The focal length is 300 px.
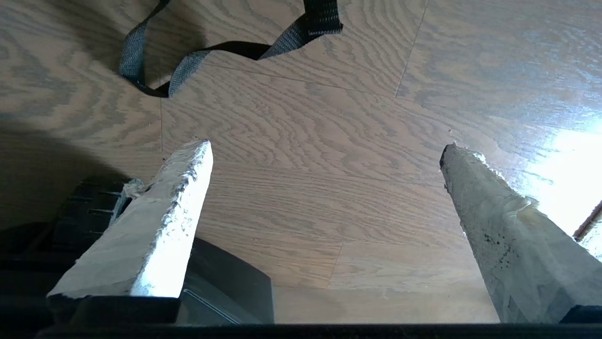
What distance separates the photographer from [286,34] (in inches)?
11.83

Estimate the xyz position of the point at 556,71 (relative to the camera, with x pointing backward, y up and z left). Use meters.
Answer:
(-0.413, 0.138, -0.348)

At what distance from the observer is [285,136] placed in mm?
419

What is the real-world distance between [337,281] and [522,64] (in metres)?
0.464

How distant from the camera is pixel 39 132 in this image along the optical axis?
0.380 m

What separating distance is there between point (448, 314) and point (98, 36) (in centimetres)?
81.6

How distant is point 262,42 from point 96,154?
0.873 ft

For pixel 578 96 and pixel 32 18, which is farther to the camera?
pixel 578 96

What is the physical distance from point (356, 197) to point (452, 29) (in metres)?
0.264

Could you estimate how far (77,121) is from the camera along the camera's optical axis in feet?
1.240

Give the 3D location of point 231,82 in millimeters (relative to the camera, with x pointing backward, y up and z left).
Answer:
(-376, 111, 89)

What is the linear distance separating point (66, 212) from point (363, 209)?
395mm

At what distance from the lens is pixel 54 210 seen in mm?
440

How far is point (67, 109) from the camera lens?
1.216 feet

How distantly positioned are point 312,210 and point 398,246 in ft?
0.612

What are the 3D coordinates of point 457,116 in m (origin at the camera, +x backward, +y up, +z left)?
(-0.430, 0.080, -0.220)

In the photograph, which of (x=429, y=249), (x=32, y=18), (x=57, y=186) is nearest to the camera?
(x=32, y=18)

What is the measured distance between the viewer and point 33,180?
412 mm

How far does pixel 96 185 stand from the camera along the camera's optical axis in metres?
0.358

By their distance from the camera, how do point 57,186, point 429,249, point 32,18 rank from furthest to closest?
1. point 429,249
2. point 57,186
3. point 32,18

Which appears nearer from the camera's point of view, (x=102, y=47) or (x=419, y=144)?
(x=102, y=47)

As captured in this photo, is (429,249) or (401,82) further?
(429,249)

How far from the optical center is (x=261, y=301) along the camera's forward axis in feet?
1.390
